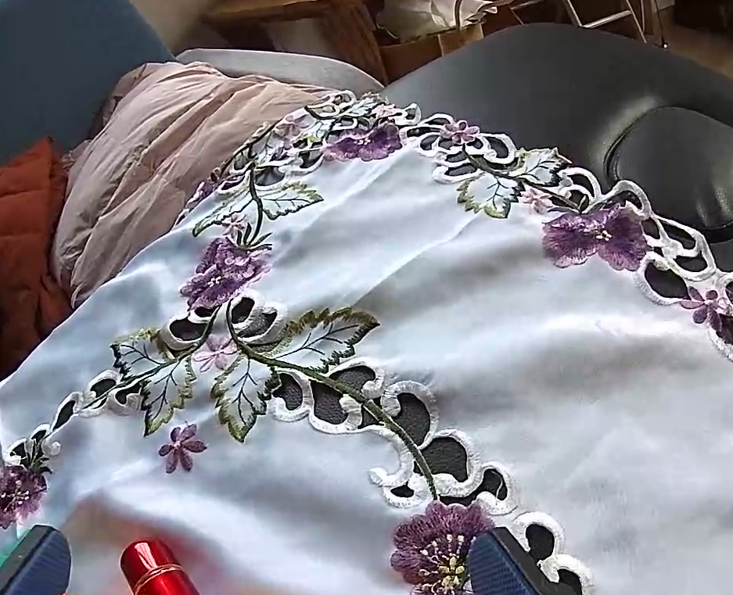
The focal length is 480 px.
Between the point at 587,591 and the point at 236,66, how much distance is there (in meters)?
0.71

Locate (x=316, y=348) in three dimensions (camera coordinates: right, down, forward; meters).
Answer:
(-0.026, 0.026, 0.247)

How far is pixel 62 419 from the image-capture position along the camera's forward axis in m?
0.27

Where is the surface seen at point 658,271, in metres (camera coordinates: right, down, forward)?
(0.152, -0.020, 0.216)

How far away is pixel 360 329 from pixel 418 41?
0.78 metres

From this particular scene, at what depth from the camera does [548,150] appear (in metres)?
0.29

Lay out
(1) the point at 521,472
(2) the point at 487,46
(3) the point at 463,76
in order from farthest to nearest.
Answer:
(2) the point at 487,46
(3) the point at 463,76
(1) the point at 521,472

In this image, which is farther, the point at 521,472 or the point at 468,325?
the point at 468,325

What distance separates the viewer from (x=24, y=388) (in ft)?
0.98

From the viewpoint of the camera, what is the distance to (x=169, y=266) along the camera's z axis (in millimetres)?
332

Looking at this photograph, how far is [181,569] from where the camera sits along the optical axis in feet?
0.56

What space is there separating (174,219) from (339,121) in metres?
0.18

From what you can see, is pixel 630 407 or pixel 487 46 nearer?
pixel 630 407

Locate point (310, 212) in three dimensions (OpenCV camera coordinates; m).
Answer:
(-0.036, -0.058, 0.322)

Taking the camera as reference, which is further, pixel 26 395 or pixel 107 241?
pixel 107 241

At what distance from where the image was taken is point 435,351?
0.22 metres

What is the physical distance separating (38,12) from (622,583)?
996 millimetres

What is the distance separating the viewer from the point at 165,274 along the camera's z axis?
0.33 meters

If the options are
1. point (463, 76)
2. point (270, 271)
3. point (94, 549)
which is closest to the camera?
point (94, 549)

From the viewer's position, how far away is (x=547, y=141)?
30.4 cm

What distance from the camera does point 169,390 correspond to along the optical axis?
10.02 inches

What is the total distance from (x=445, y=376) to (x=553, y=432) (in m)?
0.06

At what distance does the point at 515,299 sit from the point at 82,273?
438 millimetres
